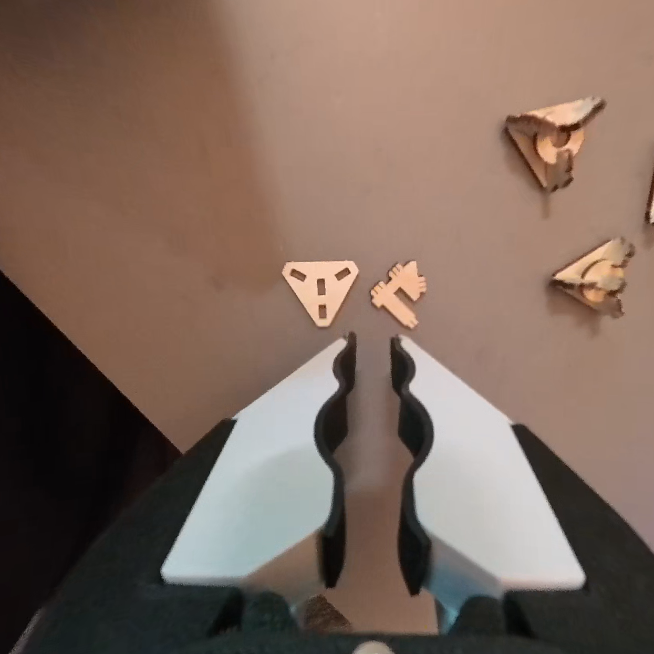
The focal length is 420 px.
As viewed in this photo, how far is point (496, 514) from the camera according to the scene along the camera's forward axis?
6.7 cm

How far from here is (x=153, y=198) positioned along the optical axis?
0.17 metres

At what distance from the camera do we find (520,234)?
0.17 meters

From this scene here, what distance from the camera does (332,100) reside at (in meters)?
0.16

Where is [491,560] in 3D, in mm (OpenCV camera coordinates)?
(26, 37, 59)

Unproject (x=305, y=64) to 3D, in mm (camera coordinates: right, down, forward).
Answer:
(-4, -85, 155)

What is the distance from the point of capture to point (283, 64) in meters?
0.15

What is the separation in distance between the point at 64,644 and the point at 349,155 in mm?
154

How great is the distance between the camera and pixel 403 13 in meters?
0.15

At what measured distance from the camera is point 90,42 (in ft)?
0.51

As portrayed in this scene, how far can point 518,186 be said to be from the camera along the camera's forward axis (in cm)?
16.4

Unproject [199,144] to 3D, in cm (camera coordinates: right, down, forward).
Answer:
(-4.1, -6.1, 16.2)

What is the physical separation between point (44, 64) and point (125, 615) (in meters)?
0.17

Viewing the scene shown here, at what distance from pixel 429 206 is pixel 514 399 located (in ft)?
0.33

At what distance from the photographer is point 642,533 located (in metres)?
0.22
